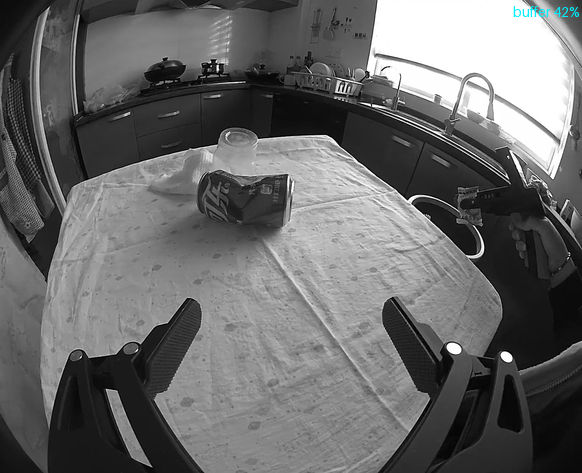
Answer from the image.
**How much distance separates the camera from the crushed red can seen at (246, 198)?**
240 millimetres.

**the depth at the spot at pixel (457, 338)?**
179 millimetres.

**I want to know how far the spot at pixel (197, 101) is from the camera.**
1185 millimetres.

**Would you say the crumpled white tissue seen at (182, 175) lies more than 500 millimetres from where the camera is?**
Nope.

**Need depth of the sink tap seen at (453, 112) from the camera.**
786 millimetres.

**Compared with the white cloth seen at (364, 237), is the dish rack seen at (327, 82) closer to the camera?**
Nope.

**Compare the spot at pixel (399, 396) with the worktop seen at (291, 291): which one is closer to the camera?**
The spot at pixel (399, 396).

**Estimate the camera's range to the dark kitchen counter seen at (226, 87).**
1237 millimetres.

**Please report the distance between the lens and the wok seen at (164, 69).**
986 millimetres.

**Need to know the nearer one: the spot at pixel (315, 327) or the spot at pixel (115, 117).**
The spot at pixel (315, 327).

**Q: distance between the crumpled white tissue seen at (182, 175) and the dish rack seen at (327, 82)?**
1283 millimetres.

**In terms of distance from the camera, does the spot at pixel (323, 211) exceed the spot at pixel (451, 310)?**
Yep.

